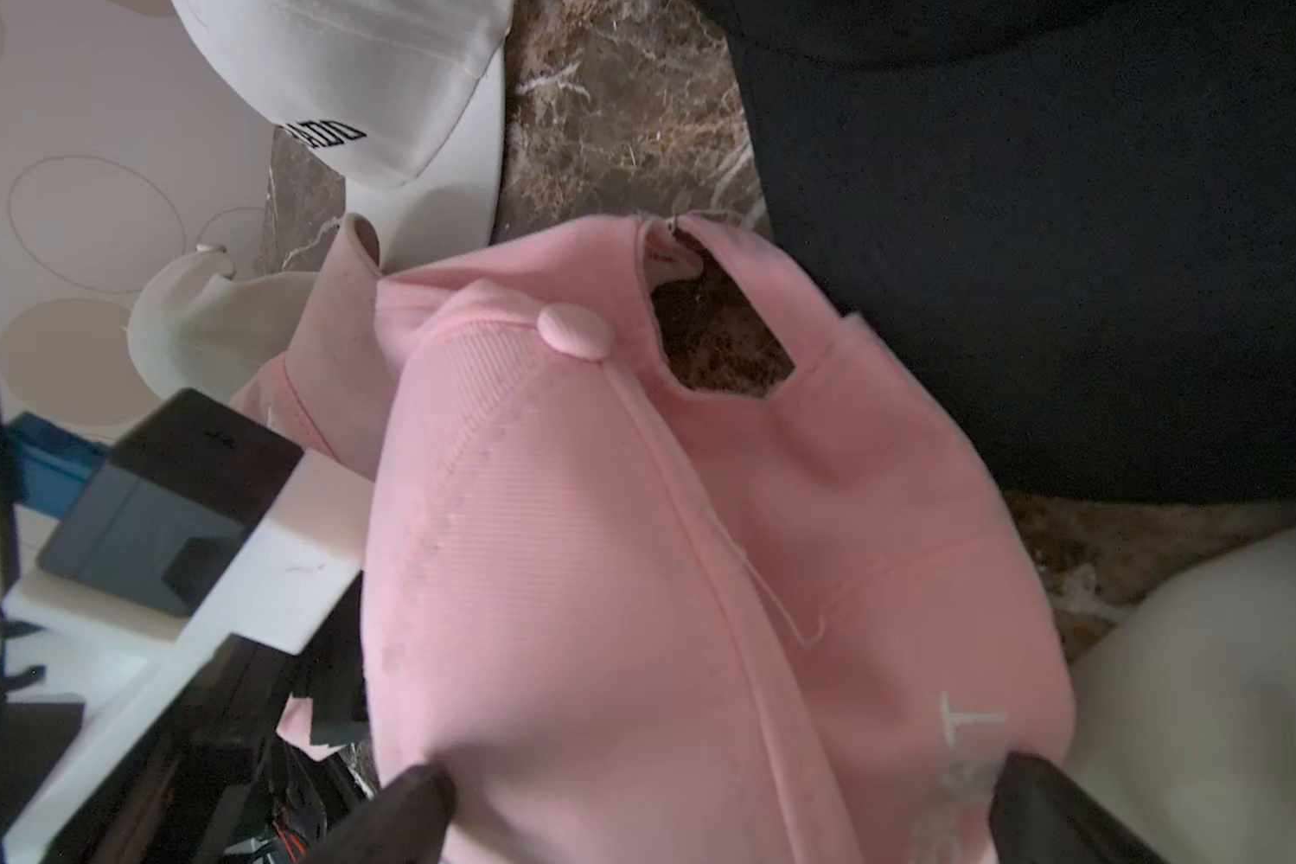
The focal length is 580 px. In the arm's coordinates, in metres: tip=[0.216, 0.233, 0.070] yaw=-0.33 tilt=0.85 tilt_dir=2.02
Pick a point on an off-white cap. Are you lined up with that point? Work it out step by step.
Off-white cap: pixel (350, 35)
Where the gripper would land if lowered straight down: (729, 791)
Offset right in the picture ≈ -0.175 m
Offset up in the picture ≈ 0.211 m
Picture right, in the arm's axes = (cos(yaw), sin(yaw)) = (cos(-0.33), sin(-0.33)) = (0.946, -0.324)
Picture up, in the arm's axes = (-sin(yaw), cos(yaw)) = (0.324, 0.946)
Move = offset right × picture right + offset up × picture up = -0.175 × (0.946, -0.324) + 0.211 × (0.324, 0.946) = (-0.097, 0.256) m
Target = tip + move = (0.216, 0.233) + (-0.097, 0.256) = (0.119, 0.489) m
Distance to move = √((-0.097)² + 0.256²) = 0.274 m
Lined up (within 0.02 m)? 0.274 ≥ 0.02, so no
